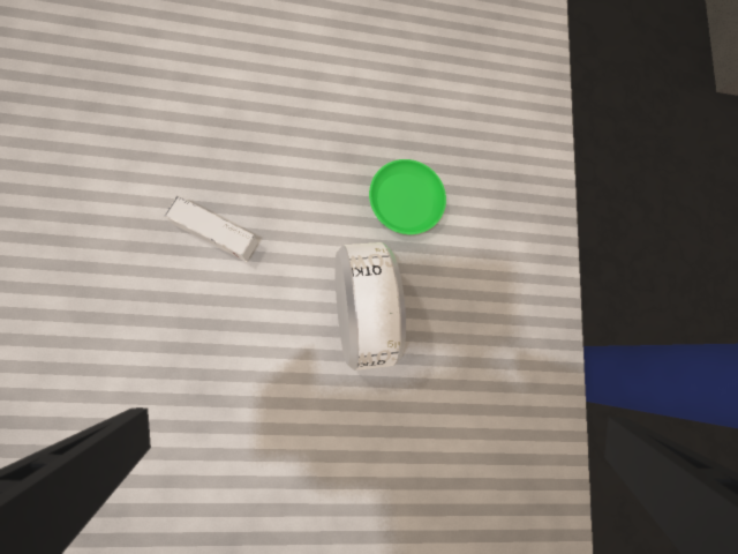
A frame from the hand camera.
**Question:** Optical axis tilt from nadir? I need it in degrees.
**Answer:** 13

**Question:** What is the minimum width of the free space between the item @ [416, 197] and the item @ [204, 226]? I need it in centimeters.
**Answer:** 9.3

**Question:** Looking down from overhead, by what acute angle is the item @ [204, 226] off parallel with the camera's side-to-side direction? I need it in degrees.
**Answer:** 26

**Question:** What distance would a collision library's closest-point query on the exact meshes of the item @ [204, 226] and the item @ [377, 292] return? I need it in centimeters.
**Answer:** 6.2

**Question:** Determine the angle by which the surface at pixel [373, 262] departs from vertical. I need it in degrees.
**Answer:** 57

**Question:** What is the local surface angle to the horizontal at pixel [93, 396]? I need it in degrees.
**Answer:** 0

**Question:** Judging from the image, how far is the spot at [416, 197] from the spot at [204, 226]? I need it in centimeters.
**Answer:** 16.9

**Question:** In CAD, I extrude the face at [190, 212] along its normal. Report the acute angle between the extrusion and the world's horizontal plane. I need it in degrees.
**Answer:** 90

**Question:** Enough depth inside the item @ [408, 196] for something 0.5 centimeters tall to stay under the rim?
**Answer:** yep

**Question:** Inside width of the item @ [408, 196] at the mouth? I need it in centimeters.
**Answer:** 6.1

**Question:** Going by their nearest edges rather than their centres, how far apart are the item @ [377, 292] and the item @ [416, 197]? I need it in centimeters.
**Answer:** 3.1

